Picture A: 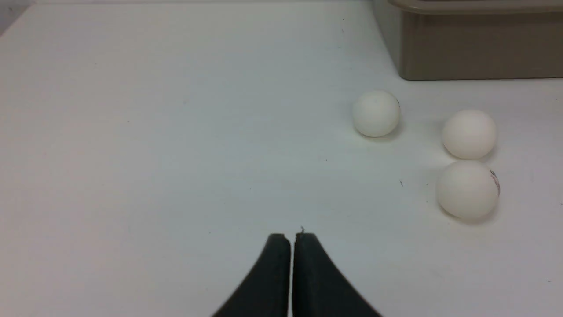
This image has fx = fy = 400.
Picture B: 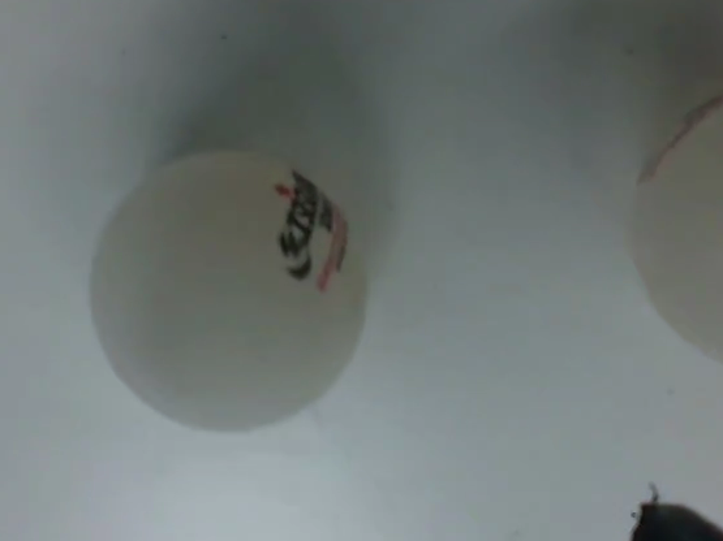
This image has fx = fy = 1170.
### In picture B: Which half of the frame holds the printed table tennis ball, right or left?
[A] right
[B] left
B

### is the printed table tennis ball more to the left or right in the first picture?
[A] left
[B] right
B

